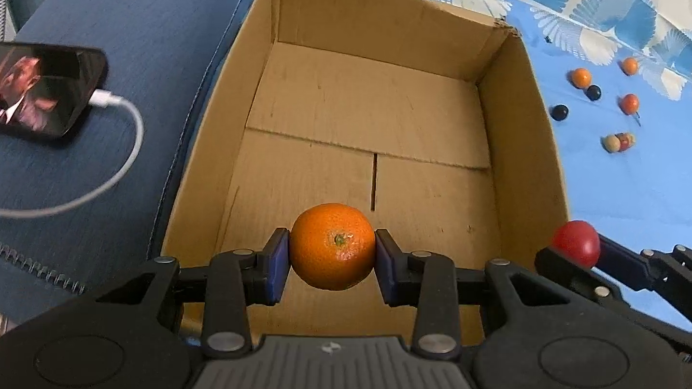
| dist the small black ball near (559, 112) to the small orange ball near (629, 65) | 13 inches |
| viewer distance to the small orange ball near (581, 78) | 19 inches |
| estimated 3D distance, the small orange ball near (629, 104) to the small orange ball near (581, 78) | 5 inches |
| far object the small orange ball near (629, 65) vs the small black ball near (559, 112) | The small orange ball |
